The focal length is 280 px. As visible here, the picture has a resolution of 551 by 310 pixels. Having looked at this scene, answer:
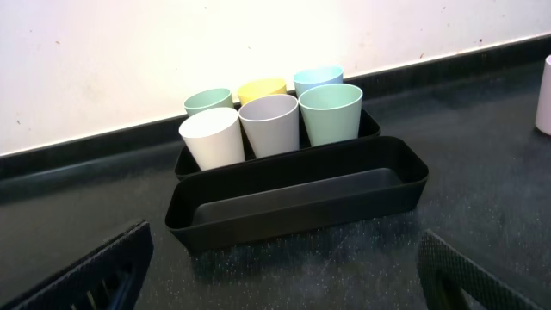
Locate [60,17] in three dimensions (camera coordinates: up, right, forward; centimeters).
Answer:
(23.9, -36.3, 47.7)

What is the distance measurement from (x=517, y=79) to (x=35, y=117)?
93.0 centimetres

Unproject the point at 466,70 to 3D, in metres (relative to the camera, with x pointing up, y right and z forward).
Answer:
(0.172, 0.393, 0.555)

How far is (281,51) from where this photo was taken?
537mm

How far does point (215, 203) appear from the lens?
371mm

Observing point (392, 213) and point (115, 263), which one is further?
point (392, 213)

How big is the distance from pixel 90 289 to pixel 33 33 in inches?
24.07

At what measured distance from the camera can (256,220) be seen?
28.7 centimetres

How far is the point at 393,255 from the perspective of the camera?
0.840ft

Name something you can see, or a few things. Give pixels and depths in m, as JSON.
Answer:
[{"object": "black rectangular plastic tray", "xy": [370, 129], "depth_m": 0.391}]

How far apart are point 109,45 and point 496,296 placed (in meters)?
0.608

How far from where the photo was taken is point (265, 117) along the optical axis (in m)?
0.412

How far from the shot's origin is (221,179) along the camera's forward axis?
361mm

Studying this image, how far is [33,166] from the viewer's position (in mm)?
568

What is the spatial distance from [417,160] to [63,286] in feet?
1.054

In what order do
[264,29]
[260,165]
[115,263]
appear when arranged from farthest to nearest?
[264,29] → [260,165] → [115,263]

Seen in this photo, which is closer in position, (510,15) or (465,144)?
(465,144)

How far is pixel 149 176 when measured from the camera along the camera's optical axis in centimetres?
46.4
